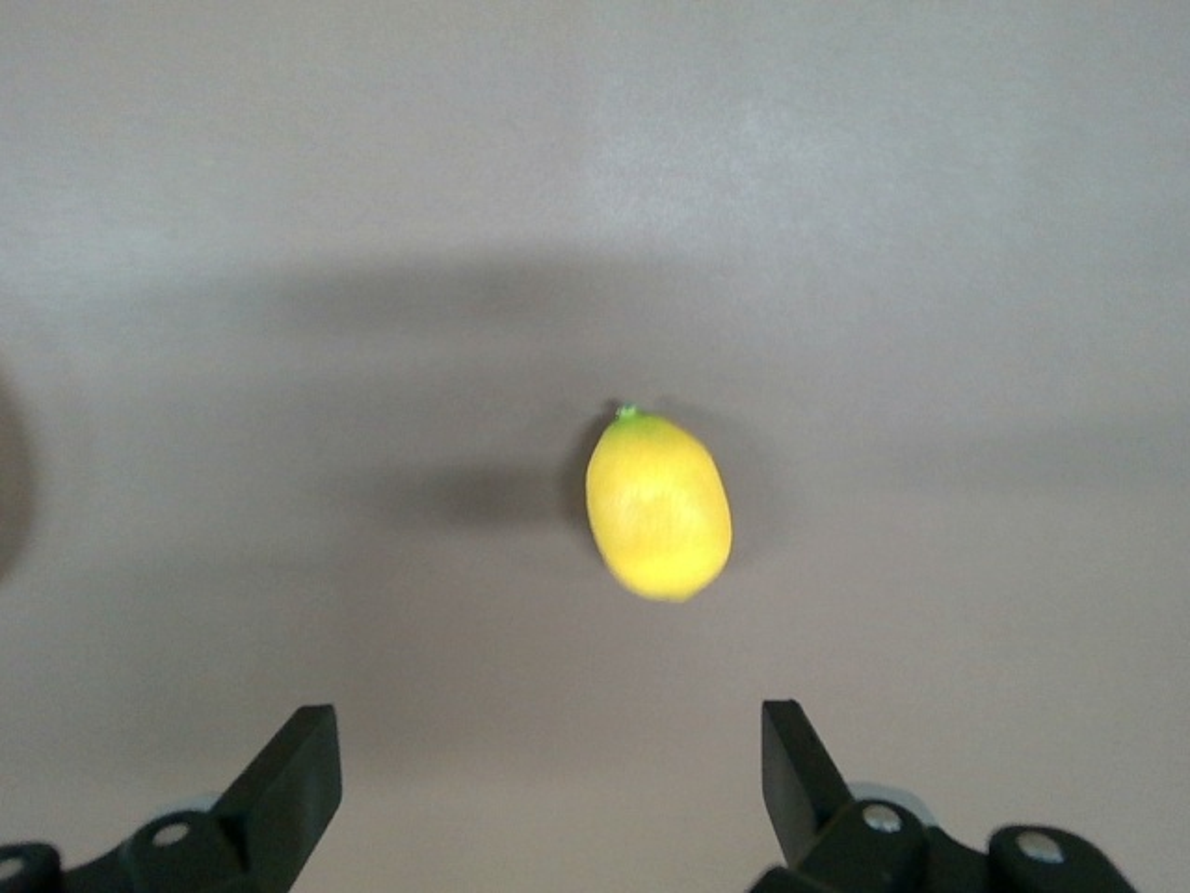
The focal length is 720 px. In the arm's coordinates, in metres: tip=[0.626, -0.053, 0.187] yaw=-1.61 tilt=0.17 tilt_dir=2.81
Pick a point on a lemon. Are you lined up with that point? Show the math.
Lemon: at (659, 512)
Where the gripper would land: (586, 497)
Gap right in the image ≈ 0.029 m
Gap up in the image ≈ -0.003 m
Image right, in the arm's axes = (cos(yaw), sin(yaw)) = (cos(-1.61), sin(-1.61)) = (-0.039, -0.999)
Image up, in the arm's axes = (-sin(yaw), cos(yaw)) = (0.999, -0.039)
Move = gap right × image right + gap up × image up = 0.029 × (-0.039, -0.999) + (-0.003) × (0.999, -0.039) = (-0.004, -0.029) m
Goal = tip + move = (0.626, -0.053) + (-0.004, -0.029) = (0.622, -0.082) m
Distance to move = √((-0.004)² + (-0.029)²) = 0.029 m
Lined up (within 0.02 m)? 0.029 ≥ 0.02, so no
